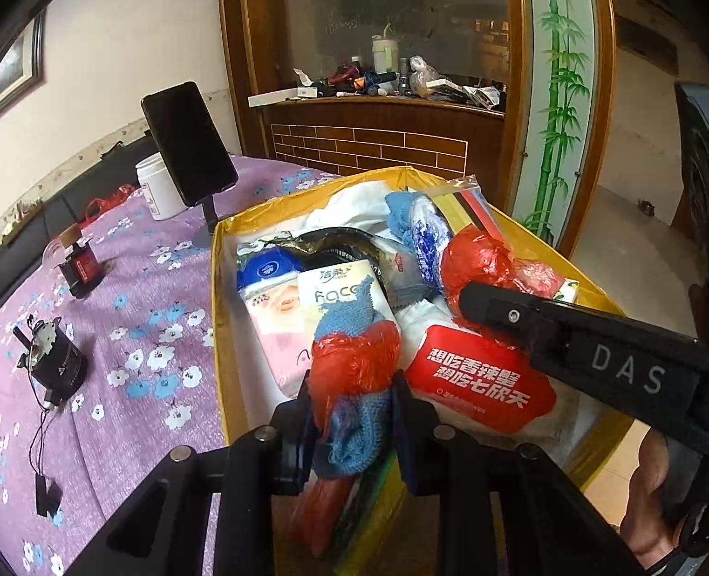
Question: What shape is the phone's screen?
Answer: It is a rectangle with rounded corners.

Question: Is it the case that the purple flowered cloth located at (x=137, y=311) lies farther from the camera than the point at (x=514, y=311)? Return a boolean.
Answer: true

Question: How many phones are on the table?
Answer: Just one.

Question: Which one is closer to the lens, the point at (x=339, y=422) or the stand located at (x=209, y=212), in this image?
Answer: the point at (x=339, y=422)

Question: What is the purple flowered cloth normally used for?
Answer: It is normally used to cover a table.

